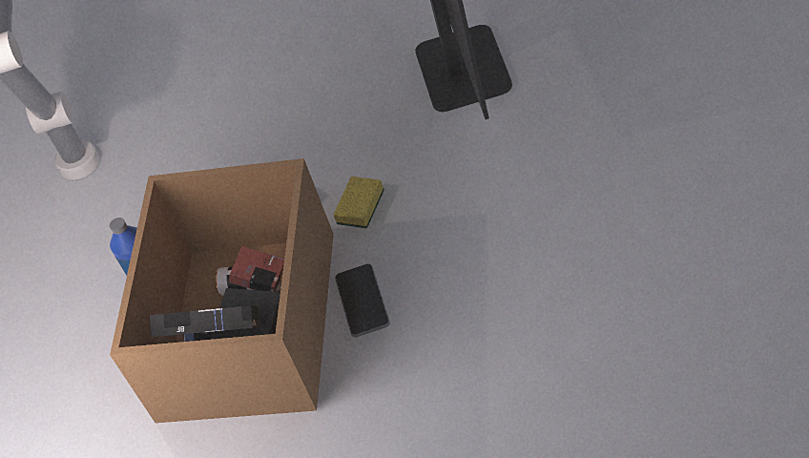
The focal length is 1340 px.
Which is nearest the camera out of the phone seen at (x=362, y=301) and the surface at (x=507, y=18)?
the phone seen at (x=362, y=301)
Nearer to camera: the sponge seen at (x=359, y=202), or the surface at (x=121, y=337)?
the surface at (x=121, y=337)
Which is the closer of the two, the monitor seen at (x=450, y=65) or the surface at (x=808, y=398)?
the surface at (x=808, y=398)
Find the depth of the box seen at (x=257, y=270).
2.45 metres
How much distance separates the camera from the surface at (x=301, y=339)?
2.30 metres
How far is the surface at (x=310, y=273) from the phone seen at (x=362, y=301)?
0.13 metres
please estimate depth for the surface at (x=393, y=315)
2.44 metres
